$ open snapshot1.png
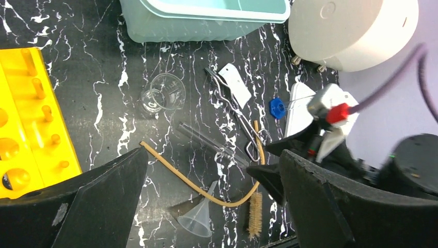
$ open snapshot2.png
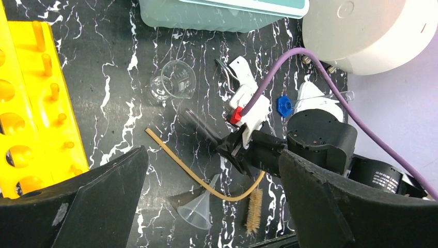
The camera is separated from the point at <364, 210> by 64 millimetres.
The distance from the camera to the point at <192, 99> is 423 millimetres.
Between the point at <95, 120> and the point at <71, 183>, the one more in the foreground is the point at <71, 183>.
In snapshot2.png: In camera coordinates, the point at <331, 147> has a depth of 229 millimetres.
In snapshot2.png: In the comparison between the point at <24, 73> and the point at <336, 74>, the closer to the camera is the point at <24, 73>.
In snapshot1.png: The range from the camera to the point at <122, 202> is 112 millimetres.
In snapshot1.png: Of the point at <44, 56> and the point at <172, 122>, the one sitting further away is the point at <172, 122>.
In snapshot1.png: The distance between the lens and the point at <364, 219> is 64 millimetres.
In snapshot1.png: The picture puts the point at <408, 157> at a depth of 191 millimetres.
